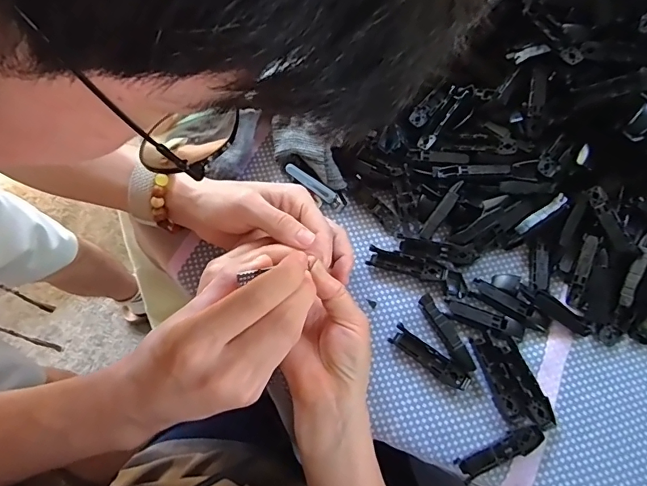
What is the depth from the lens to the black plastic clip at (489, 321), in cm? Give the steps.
Edge pixels: (446, 305), (524, 331)
Real size across the view ≈ 6.8 cm
Apparent size = √((524 − 446)² + (331 − 305)²) = 82 px
Focal length ≈ 450 px
Distance from the camera = focal length × real size ÷ apparent size = 450 × 6.8 ÷ 82 = 37.3 cm
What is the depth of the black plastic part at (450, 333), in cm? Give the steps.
Edge pixels: (423, 294), (471, 372)
Real size across the view ≈ 7.4 cm
Apparent size = √((471 − 423)² + (372 − 294)²) = 92 px
Distance from the camera = focal length × real size ÷ apparent size = 450 × 7.4 ÷ 92 = 36.2 cm
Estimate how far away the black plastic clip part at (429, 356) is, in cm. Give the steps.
Edge pixels: (396, 333), (466, 387)
Real size across the view ≈ 7.2 cm
Apparent size = √((466 − 396)² + (387 − 333)²) = 88 px
Distance from the camera = focal length × real size ÷ apparent size = 450 × 7.2 ÷ 88 = 36.8 cm
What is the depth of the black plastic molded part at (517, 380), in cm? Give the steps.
Edge pixels: (486, 330), (543, 431)
Real size across the view ≈ 9.1 cm
Apparent size = √((543 − 486)² + (431 − 330)²) = 116 px
Distance from the camera = focal length × real size ÷ apparent size = 450 × 9.1 ÷ 116 = 35.3 cm
